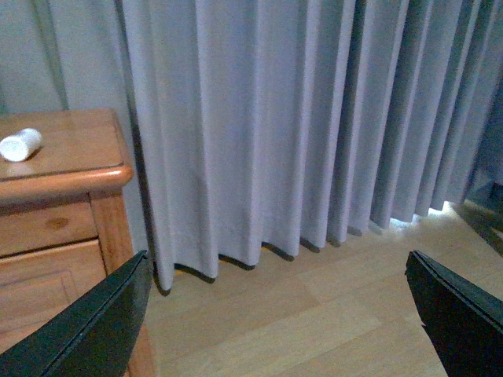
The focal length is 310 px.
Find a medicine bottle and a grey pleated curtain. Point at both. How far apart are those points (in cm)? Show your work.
Medicine bottle: at (21, 144), depth ≈ 37.3 cm
Grey pleated curtain: at (274, 126), depth ≈ 86.5 cm
Offset in the image plane ≈ 36.2 cm
Depth offset = 86.5 − 37.3 = 49.2 cm
Straight-line distance = √(offset in the image plane² + depth offset²) = √(36.2² + 49.2²) = 61.1 cm
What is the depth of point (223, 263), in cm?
102.2
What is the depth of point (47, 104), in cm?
66.4
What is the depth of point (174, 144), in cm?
78.7
